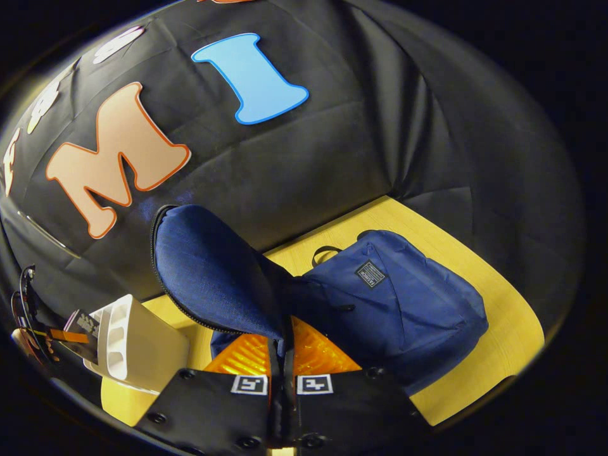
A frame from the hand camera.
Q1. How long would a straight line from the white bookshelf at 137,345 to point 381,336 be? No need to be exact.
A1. Close to 39 cm.

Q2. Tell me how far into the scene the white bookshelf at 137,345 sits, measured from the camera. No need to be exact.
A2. Its depth is about 20 cm.

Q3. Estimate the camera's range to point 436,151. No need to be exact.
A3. 42 cm or so.

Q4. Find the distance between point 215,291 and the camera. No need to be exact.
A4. Approximately 10 cm.

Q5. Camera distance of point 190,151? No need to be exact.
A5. It's roughly 31 cm from the lens.

